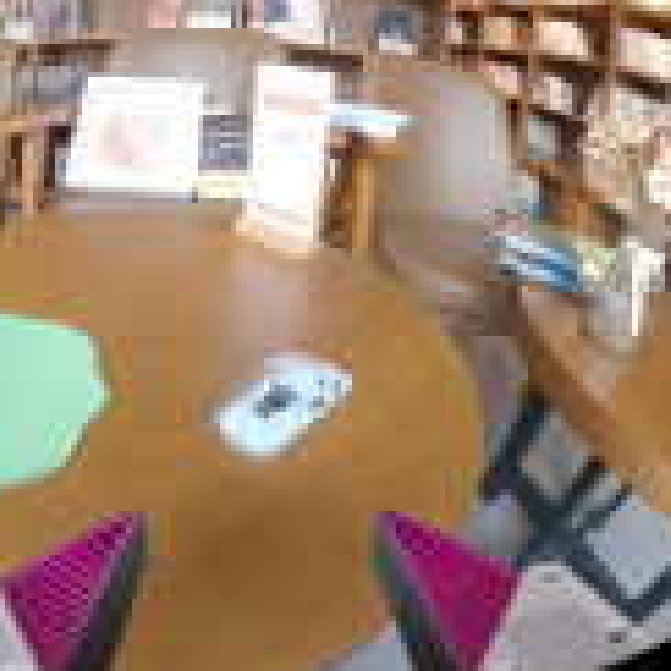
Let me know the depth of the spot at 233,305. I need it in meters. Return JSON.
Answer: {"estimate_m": 0.446}
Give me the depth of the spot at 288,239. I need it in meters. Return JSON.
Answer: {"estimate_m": 0.567}
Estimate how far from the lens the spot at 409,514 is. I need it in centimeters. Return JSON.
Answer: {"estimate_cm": 28.0}
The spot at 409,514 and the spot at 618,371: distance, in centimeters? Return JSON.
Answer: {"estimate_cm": 35.5}
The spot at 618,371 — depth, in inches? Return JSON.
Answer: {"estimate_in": 19.1}
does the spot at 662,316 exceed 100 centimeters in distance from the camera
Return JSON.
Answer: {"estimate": false}
